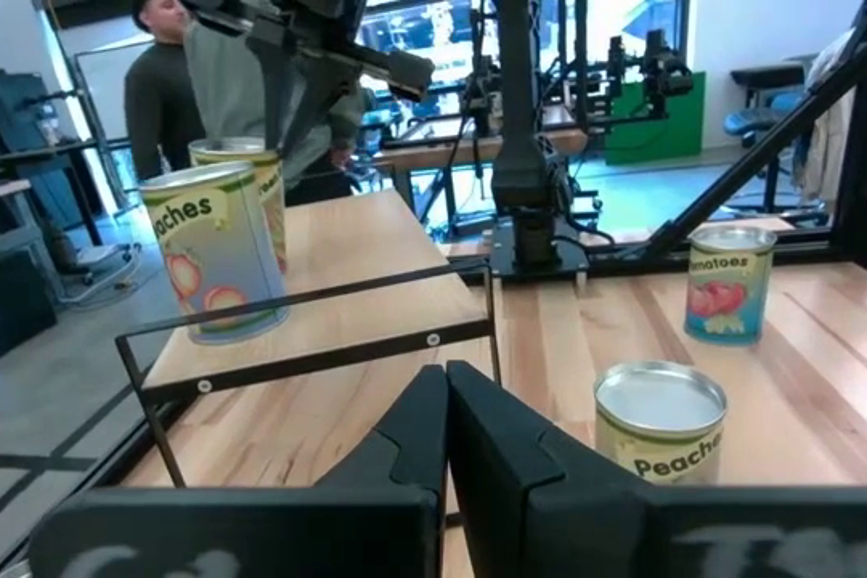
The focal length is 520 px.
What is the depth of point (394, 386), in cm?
51.1
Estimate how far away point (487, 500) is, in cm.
7.4
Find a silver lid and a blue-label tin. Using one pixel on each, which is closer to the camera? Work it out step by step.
Silver lid: at (657, 395), depth: about 29.4 cm
Blue-label tin: at (732, 249), depth: about 45.4 cm
Depths: 29.4 < 45.4
Closer to the camera: silver lid
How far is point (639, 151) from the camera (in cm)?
370.2
